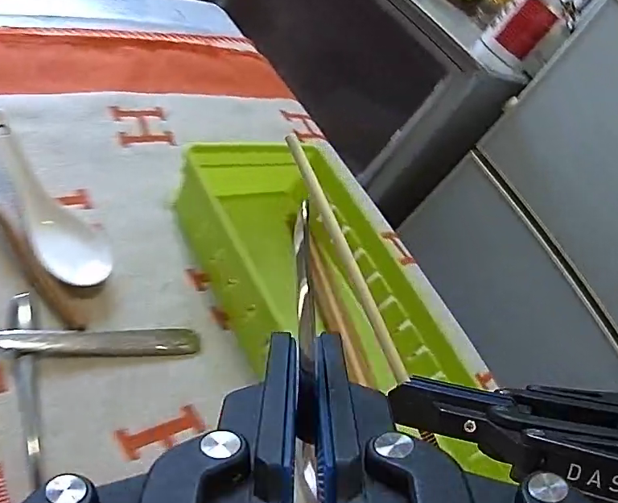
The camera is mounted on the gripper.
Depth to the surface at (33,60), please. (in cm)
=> 32.8 centimeters
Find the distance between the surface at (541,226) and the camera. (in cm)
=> 66.7 centimeters
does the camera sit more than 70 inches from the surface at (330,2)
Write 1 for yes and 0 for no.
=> 0
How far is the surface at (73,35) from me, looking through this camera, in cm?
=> 37.3 centimeters
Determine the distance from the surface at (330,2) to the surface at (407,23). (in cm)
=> 17.0 centimeters
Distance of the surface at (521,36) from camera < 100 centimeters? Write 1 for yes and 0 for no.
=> 1
